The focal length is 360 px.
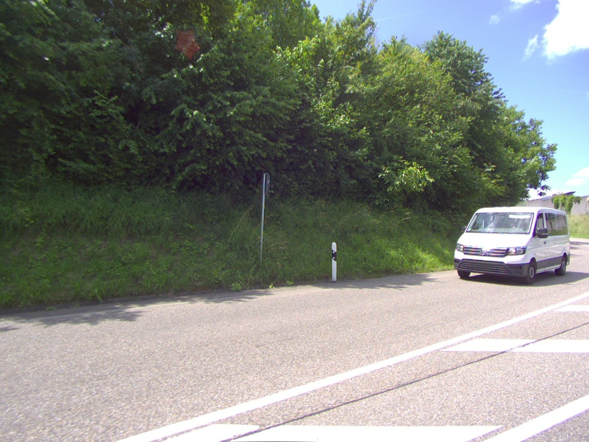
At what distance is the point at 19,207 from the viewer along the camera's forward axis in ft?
24.7

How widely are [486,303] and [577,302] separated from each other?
6.70 ft

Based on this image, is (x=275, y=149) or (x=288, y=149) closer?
(x=275, y=149)

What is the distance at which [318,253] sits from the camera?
11608mm

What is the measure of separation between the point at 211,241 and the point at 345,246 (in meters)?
5.09

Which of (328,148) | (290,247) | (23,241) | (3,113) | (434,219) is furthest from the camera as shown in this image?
(434,219)

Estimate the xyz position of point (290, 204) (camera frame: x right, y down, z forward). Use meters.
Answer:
(-0.16, -0.57, 13.45)

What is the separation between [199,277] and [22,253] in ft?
11.8

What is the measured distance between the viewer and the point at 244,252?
386 inches

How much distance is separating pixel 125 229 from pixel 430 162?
1424 centimetres

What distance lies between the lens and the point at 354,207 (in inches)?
610

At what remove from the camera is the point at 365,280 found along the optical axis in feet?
34.7

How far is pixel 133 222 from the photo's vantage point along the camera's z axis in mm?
8752

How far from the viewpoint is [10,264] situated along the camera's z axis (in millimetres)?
6623

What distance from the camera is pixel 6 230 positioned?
709 centimetres

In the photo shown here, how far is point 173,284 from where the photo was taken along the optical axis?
314 inches

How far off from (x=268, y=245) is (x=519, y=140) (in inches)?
1638

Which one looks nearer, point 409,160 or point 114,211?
point 114,211

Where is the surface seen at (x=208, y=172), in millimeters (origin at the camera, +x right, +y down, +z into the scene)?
(-2775, -1514, 11556)

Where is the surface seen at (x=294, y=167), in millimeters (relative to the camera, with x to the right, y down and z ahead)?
(-17, -2038, 14451)

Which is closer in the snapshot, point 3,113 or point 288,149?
point 3,113

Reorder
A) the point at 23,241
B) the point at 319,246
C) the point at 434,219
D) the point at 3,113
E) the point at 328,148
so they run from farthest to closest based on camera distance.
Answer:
the point at 434,219
the point at 328,148
the point at 319,246
the point at 3,113
the point at 23,241

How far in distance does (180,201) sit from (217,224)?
135 cm
